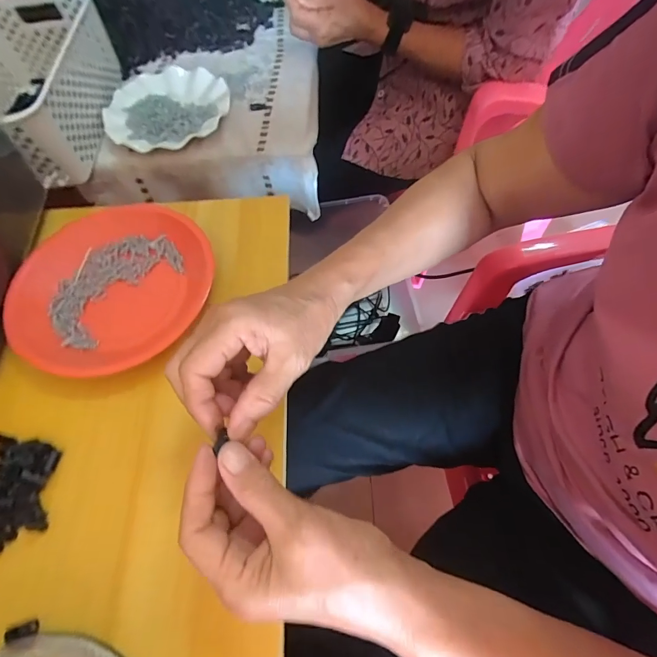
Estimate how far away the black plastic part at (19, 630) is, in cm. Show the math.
Edges: (3, 636), (39, 625)
True size ~ 2.6 cm
Apparent size = sqrt((39 - 3)**2 + (636 - 625)**2) = 38 px
Focal length ~ 380 px
Distance = focal length * true size / apparent size = 380 * 2.6 / 38 = 26.0 cm
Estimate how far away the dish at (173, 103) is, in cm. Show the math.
Edges: (103, 128), (230, 91)
True size ~ 20.2 cm
Apparent size = sqrt((230 - 103)**2 + (128 - 91)**2) = 132 px
Distance = focal length * true size / apparent size = 380 * 20.2 / 132 = 58.2 cm
